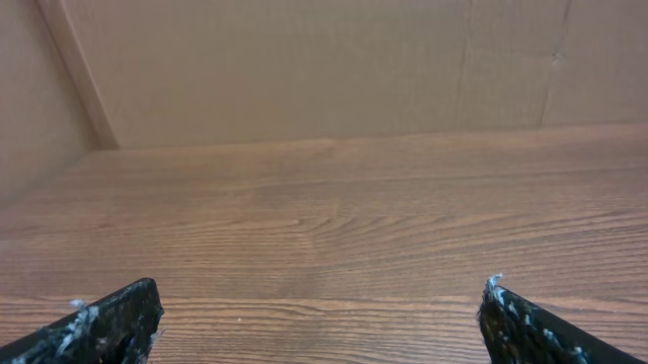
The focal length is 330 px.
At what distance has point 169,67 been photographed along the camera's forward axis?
1.935 ft

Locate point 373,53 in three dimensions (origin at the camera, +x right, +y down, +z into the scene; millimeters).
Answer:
(80, -216, 548)

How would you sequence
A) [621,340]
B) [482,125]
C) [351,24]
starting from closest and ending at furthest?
1. [621,340]
2. [351,24]
3. [482,125]

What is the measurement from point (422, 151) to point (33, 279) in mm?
541

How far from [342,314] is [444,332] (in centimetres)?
8.4

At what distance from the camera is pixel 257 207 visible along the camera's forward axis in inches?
17.44

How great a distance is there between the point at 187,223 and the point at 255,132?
26.2 cm

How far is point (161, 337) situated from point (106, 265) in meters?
0.14

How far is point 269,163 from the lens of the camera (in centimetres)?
55.6

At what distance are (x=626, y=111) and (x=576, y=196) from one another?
0.30 metres

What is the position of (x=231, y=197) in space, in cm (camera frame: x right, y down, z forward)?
(-13.4, 2.2, 47.3)

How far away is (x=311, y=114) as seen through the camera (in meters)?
0.61

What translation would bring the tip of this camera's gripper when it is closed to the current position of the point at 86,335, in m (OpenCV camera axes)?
(-0.048, -0.002, -0.028)

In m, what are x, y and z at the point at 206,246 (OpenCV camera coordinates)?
(-0.139, 0.075, 0.384)

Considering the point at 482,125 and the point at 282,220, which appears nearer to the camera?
the point at 282,220

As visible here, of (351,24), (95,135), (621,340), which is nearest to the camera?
(621,340)

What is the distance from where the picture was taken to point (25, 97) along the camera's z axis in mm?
567

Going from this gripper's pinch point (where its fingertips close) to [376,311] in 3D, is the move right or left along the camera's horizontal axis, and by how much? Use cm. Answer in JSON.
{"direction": "right", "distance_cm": 4.5}

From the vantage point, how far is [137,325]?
0.276ft

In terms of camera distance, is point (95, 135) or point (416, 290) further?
point (95, 135)

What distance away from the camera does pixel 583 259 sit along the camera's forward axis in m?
0.31

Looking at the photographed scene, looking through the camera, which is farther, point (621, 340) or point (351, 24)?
point (351, 24)

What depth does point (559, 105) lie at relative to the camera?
56.4 cm

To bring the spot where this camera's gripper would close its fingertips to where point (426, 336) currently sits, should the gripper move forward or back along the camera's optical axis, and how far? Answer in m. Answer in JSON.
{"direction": "forward", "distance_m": 0.165}

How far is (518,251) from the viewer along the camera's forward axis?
0.33 meters

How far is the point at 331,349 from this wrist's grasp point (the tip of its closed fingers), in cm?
19.2

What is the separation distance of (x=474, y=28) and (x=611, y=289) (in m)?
0.41
